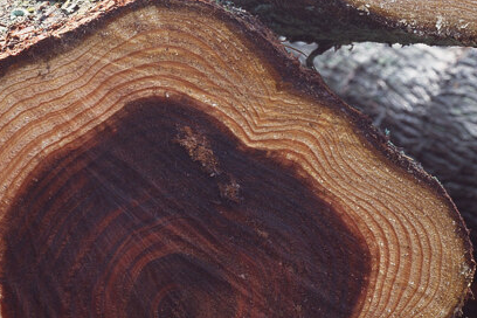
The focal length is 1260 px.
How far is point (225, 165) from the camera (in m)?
0.686
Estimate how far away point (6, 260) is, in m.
0.654
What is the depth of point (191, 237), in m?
0.686
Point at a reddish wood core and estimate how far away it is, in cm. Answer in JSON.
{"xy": [173, 284], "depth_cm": 68.7}
